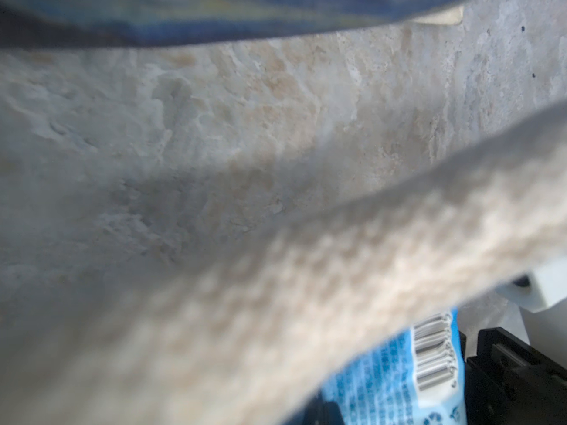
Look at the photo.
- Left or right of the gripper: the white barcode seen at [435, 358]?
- Should be right.
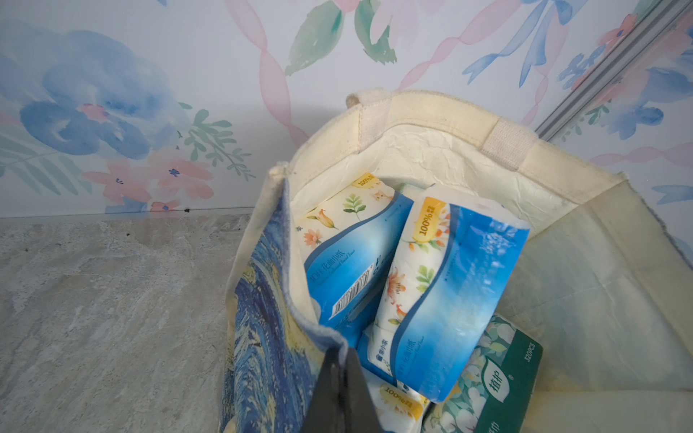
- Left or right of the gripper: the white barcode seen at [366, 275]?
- Should be right.
